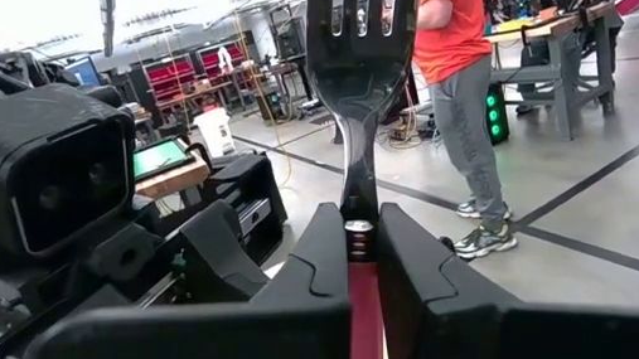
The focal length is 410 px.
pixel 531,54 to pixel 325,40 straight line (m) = 3.7
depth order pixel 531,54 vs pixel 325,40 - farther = pixel 531,54
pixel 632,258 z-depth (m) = 1.7
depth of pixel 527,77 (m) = 3.2
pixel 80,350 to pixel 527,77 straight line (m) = 3.7
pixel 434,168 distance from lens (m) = 3.4
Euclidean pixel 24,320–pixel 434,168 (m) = 3.4
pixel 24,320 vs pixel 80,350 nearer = pixel 80,350
